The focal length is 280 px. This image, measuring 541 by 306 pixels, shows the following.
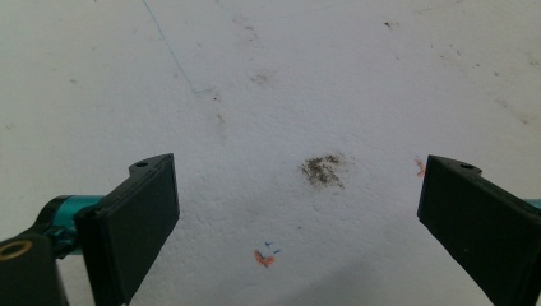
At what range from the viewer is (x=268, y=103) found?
17.0cm

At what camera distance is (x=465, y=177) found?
0.260 feet

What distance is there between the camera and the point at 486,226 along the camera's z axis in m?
0.072

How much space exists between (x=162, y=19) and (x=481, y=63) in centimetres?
24.6

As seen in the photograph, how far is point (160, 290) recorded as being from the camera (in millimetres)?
111

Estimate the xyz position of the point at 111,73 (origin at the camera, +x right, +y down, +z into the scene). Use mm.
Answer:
(-100, -50, 173)

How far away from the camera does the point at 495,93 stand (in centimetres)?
19.4

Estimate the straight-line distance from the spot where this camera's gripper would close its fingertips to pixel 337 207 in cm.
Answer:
3.9

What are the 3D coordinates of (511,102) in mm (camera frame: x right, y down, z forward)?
(166, -35, 190)

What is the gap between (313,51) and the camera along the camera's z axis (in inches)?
7.92

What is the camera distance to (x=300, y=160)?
0.150 m

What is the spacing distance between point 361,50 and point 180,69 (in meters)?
0.132

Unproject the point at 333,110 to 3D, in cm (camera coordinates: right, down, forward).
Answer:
(3.9, -2.7, 17.2)

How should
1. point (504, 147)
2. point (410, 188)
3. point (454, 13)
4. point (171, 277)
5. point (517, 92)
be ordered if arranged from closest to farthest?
point (171, 277) → point (410, 188) → point (504, 147) → point (517, 92) → point (454, 13)

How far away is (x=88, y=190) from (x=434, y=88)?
21.8 centimetres

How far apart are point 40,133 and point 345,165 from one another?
0.164 meters

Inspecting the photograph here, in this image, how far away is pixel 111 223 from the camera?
0.061m

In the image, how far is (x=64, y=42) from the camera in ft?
0.605

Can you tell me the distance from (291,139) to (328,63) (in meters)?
0.074

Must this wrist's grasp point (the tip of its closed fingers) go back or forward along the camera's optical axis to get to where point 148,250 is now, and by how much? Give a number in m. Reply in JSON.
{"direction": "back", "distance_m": 0.038}

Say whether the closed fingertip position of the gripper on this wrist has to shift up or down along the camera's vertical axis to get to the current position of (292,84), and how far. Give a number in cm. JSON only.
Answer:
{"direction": "up", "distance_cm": 5.2}

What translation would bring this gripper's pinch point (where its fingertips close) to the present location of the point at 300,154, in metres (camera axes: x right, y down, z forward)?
(0.007, -0.006, 0.039)

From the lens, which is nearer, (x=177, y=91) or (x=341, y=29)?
(x=177, y=91)

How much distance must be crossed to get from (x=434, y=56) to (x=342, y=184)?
143 mm

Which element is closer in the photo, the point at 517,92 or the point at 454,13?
the point at 517,92

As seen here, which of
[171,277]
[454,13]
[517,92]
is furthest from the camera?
[454,13]

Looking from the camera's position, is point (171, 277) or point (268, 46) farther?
point (268, 46)
